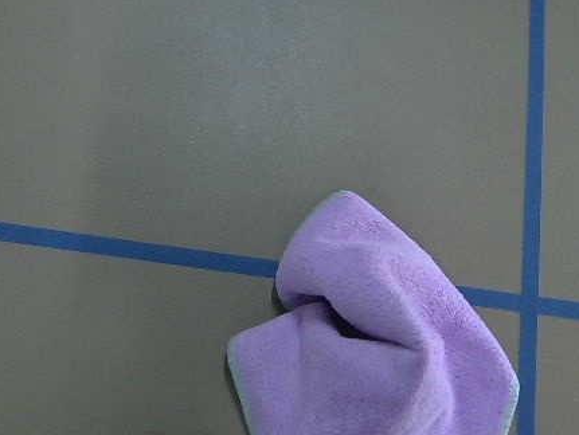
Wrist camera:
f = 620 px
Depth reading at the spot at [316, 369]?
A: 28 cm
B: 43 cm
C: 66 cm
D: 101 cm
A
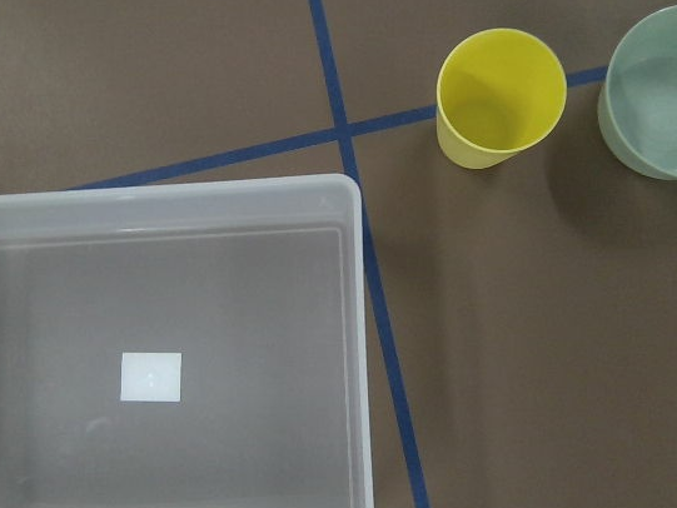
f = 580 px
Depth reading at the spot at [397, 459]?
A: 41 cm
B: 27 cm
A
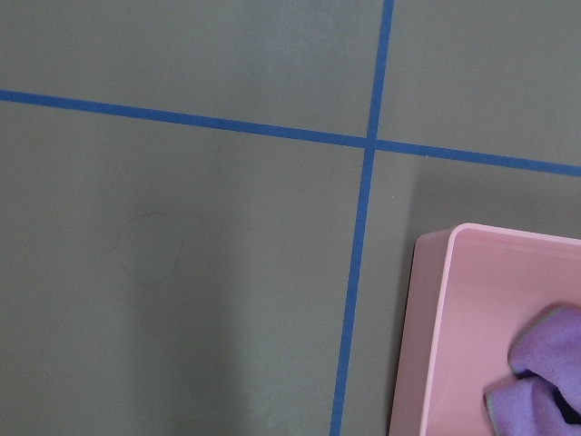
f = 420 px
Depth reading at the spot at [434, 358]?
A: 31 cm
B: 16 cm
A
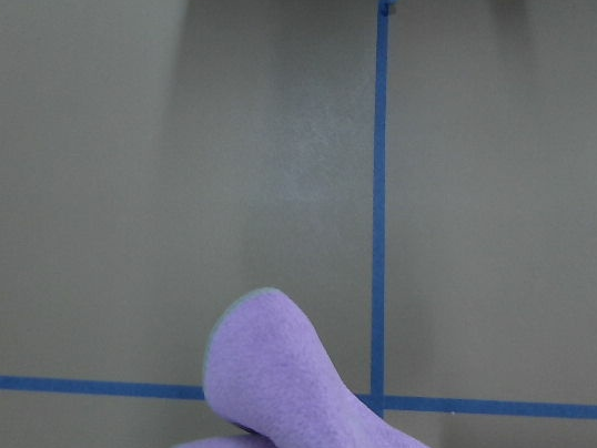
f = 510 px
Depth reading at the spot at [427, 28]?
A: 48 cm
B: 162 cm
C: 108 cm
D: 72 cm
A
